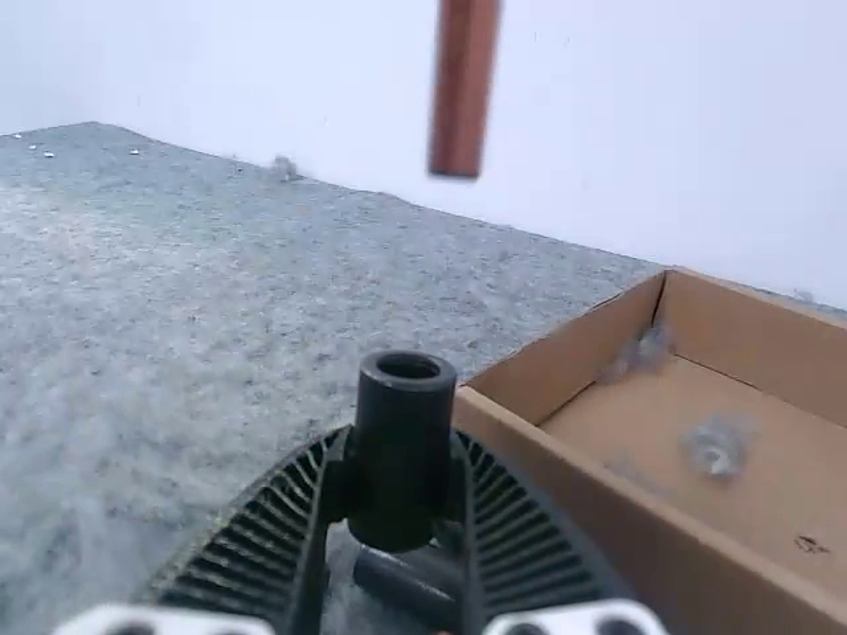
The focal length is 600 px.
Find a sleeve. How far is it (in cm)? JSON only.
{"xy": [400, 443], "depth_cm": 10.8}
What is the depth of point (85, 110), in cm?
53.7
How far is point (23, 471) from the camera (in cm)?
19.0
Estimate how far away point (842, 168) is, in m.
0.296
